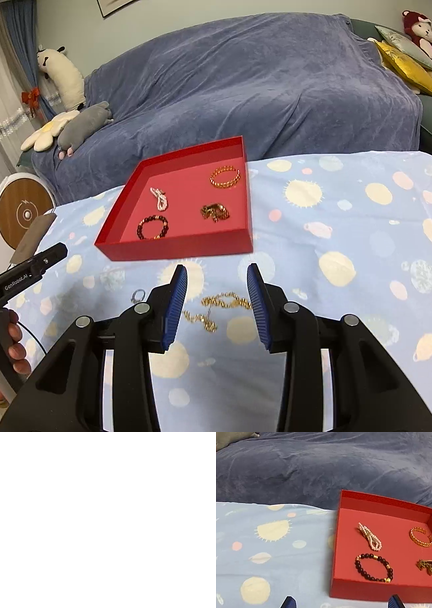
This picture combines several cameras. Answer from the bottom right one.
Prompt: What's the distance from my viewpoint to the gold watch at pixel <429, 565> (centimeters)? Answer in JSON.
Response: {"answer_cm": 27.2}

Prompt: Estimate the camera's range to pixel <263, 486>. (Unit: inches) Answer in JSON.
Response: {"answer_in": 32.2}

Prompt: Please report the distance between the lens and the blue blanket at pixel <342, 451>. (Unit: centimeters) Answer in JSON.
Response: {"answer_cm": 84.5}

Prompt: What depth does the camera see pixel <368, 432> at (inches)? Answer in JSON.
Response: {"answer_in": 39.7}

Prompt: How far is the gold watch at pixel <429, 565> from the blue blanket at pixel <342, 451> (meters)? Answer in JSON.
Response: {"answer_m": 0.727}

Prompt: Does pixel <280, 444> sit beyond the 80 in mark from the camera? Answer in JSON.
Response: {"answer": false}

